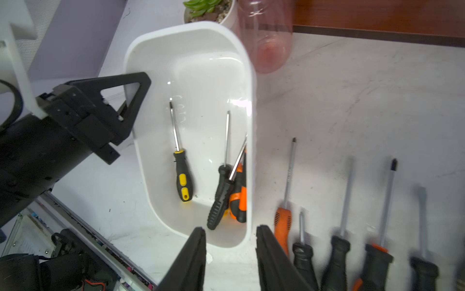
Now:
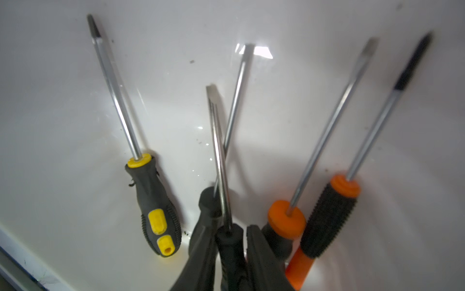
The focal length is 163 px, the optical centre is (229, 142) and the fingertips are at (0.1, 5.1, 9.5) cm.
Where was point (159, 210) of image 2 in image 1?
[184, 174]
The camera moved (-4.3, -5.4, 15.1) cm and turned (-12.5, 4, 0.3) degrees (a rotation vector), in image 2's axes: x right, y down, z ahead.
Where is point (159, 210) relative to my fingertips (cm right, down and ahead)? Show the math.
Match in image 1: (184, 174)
Lens distortion: small
Without the rotation = (184, 174) rotated by (12.5, -4, -0.3) degrees = (173, 139)
Disparity in y = 139 - 210 = -71 px
Pixels from centre = 139 - 142 = -3 px
Depth = (focal length * move down - pixels from centre * move ahead) / disparity = (163 * (-5.4) - (-3) * 15.1) / (-71) = (-880.2 - (-45.3)) / (-71) = -834.9 / (-71) = 11.8 cm
Right of the camera: about -5.1 cm
Down from the camera: about 4.5 cm
Offset = (right, down, depth) - fingertips = (-5.1, 4.5, 11.8) - (0.1, 5.1, 9.5) = (-5.2, -0.6, 2.3) cm
Between the fingers? no
